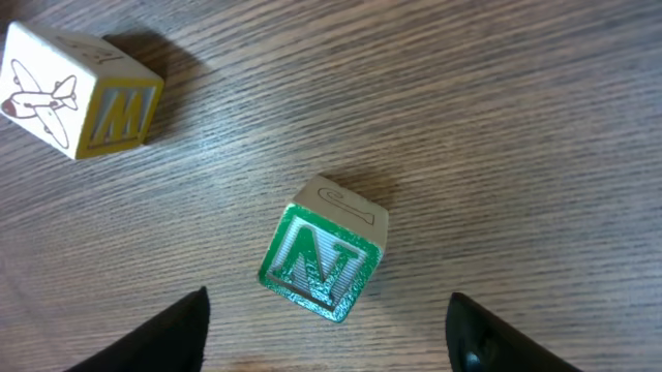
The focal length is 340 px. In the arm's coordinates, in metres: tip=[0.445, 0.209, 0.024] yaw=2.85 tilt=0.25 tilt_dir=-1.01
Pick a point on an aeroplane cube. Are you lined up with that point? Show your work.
Aeroplane cube: pixel (81, 93)
Going straight down, the gripper lands at: (330, 299)
Offset right in the image: about -0.075 m
Offset up in the image: about 0.059 m
Image right, in the arm's axes = (cos(yaw), sin(yaw)) = (cos(2.85), sin(2.85)) = (-0.958, 0.287)
Image up, in the arm's axes = (-sin(yaw), cos(yaw)) = (-0.287, -0.958)
Move = offset right * image right + offset up * image up = -0.075 * (-0.958, 0.287) + 0.059 * (-0.287, -0.958) = (0.055, -0.078) m
New position = tip + move = (0.445, 0.209) + (0.055, -0.078) = (0.500, 0.131) m
Length of the move = sqrt(0.055^2 + (-0.078)^2) = 0.095 m
Lined up (within 0.02 m)? 0.095 >= 0.02, so no
